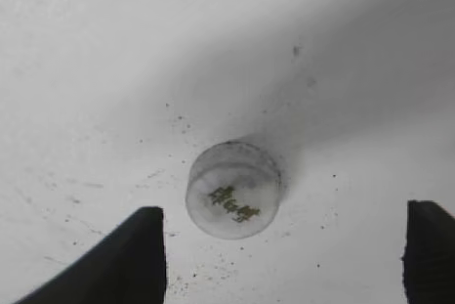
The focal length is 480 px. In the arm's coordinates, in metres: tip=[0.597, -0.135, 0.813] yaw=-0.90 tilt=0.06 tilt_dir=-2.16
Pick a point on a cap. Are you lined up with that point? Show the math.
Cap: pixel (233, 190)
Going straight down, the gripper lands at: (285, 176)
Offset right in the picture ≈ -0.016 m
Offset up in the picture ≈ 0.000 m
Picture right, in the arm's axes = (cos(yaw), sin(yaw)) = (cos(-0.90), sin(-0.90)) = (0.622, -0.783)
Picture up, in the arm's axes = (-sin(yaw), cos(yaw)) = (0.783, 0.622)
Move = offset right × picture right + offset up × picture up = -0.016 × (0.622, -0.783) + 0.000 × (0.783, 0.622) = (-0.010, 0.013) m
New position = tip + move = (0.597, -0.135) + (-0.010, 0.013) = (0.587, -0.122) m
Distance to move = √((-0.010)² + 0.013²) = 0.016 m
Lined up (within 0.02 m)? 0.016 < 0.02, so yes
